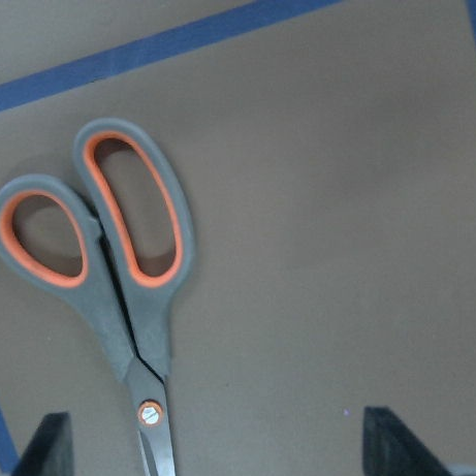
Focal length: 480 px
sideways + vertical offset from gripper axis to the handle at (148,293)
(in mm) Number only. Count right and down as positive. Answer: -24, -38
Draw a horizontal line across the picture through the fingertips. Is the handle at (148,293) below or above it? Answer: above
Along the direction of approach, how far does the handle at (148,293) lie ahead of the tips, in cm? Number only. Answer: 2.8
